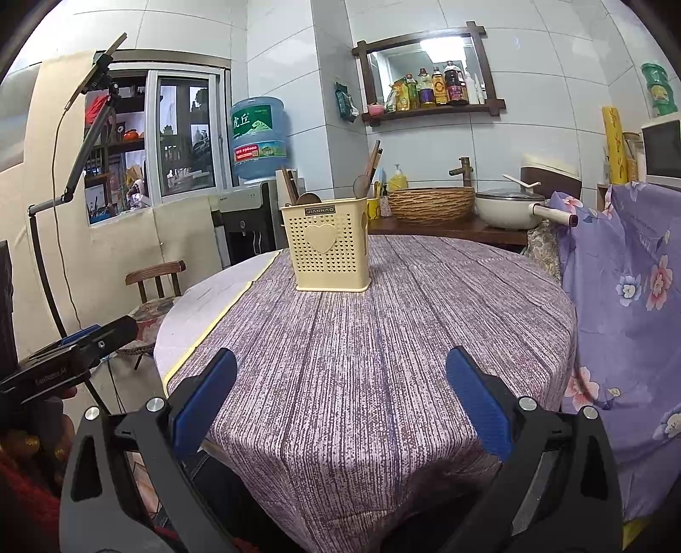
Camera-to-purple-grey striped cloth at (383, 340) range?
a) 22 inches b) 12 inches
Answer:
b)
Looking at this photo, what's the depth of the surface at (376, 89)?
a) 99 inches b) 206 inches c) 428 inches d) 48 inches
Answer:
d)
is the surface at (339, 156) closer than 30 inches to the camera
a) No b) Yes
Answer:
a)
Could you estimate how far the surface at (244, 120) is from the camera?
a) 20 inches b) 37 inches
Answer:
b)
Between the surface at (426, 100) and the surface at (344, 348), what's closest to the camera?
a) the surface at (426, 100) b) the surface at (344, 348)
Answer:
b)
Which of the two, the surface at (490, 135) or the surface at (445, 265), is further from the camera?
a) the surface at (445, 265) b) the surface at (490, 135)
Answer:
b)
